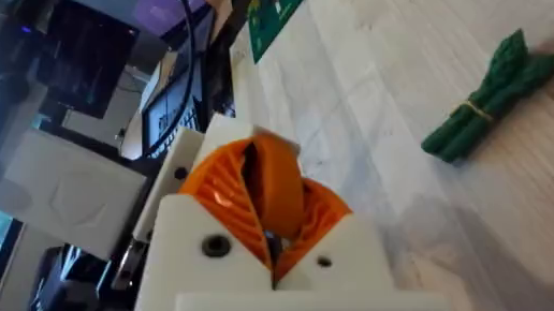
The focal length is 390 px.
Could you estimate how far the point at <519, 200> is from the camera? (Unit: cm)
Somewhere near 25.0 cm.
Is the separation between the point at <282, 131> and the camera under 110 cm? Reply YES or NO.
YES
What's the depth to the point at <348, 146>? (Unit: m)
Roughly 0.404 m.
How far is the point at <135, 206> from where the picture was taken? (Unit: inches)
Around 10.0 in.
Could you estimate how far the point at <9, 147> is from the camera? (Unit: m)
It's roughly 0.238 m from the lens.
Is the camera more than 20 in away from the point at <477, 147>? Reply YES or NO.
NO
